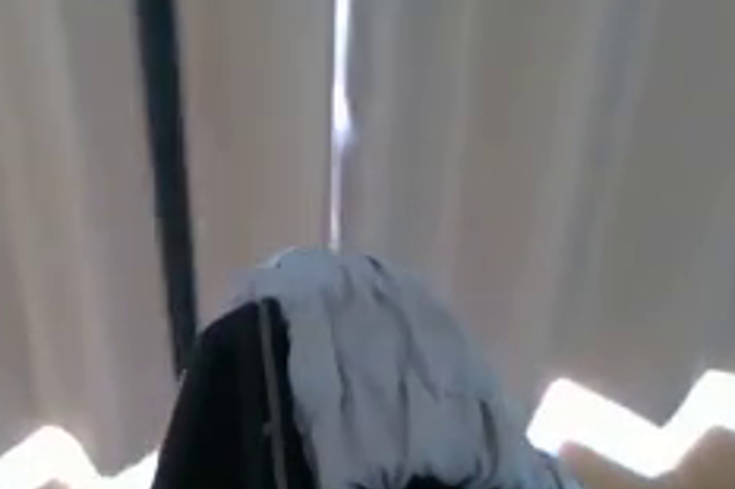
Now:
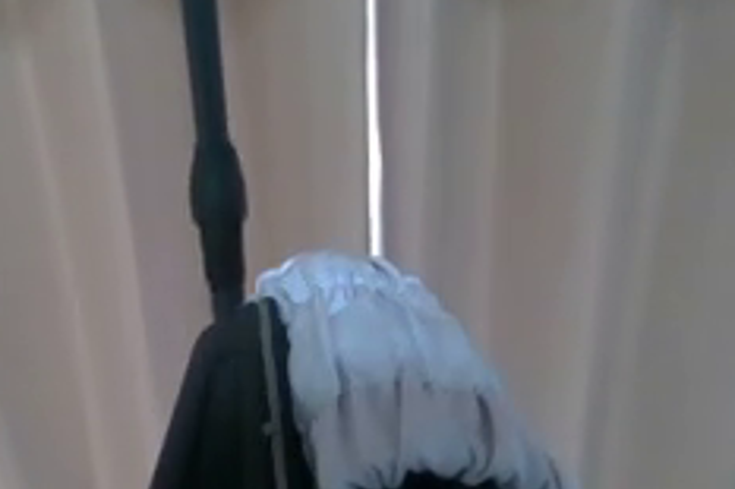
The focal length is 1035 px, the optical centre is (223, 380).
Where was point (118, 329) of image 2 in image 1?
[40, 97]
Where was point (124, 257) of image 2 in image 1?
[45, 1]
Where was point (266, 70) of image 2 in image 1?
out of view
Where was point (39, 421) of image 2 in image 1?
out of view
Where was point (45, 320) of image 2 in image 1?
out of view
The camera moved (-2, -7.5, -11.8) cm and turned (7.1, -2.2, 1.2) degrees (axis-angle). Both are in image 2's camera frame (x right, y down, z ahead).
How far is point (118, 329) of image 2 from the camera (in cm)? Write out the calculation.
Same point in image 1: (40, 97)
Lens distortion: small
Corrected for the turn = (40, 97) rotated by (-7.1, 2.2, -1.2) degrees = (80, 236)
Parallax in y = 236 - 329 = -93 px
Pixels from centre = 236 - 380 = -144 px
Depth = (focal length × move down - pixels from centre × move ahead) / parallax = (1035 × (-7.5) - (-144) × (-11.8)) / (-93) = (-7762.5 - 1699.2) / (-93) = -9461.7 / (-93) = 101.7 cm
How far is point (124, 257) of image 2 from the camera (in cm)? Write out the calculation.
Same point in image 1: (45, 1)
Lens distortion: small
Corrected for the turn = (45, 1) rotated by (-7.1, 2.2, -1.2) degrees = (85, 146)
Parallax in y = 146 - 257 = -111 px
Pixels from centre = 146 - 380 = -234 px
Depth = (focal length × move down - pixels from centre × move ahead) / parallax = (1035 × (-7.5) - (-234) × (-11.8)) / (-111) = (-7762.5 - 2761.2) / (-111) = -10523.7 / (-111) = 94.8 cm
